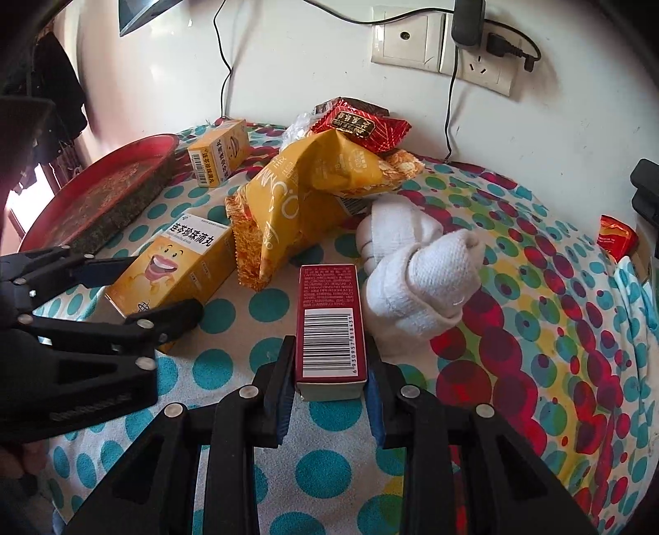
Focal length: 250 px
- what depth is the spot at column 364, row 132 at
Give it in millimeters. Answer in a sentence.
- I'd say 125 mm.
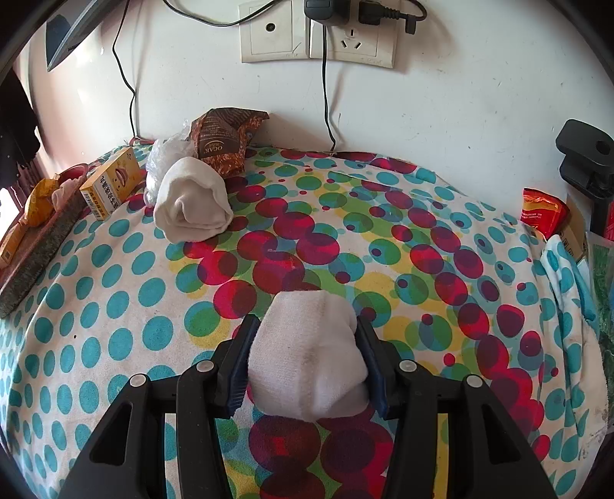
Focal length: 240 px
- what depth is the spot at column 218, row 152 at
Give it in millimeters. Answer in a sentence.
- I'd say 198 mm.
